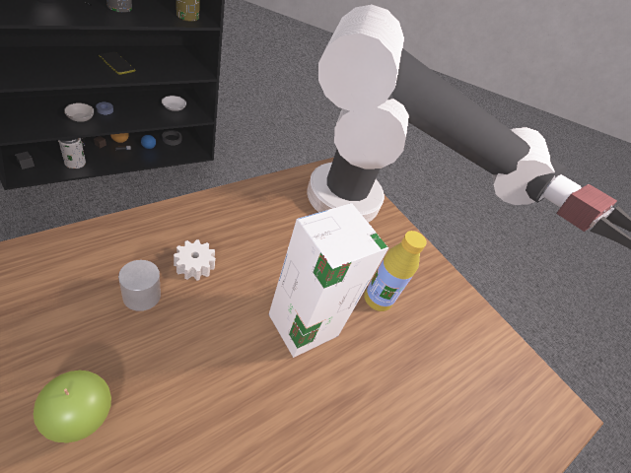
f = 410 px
What is the distance between the camera and the box @ x=323, y=276? Give it in inches. Roughly is fine. Say it as you would aloud.
Answer:
seventeen inches
Estimate the distance between the camera and the bottle @ x=394, y=272. Give it in inches. Roughly is fine. Say it as you would aloud.
Answer:
twenty-three inches
What depth does the camera see the surface at x=20, y=385 at? Give it in inches. Roughly is fine. Say it as you would aloud.
Answer:
eighteen inches
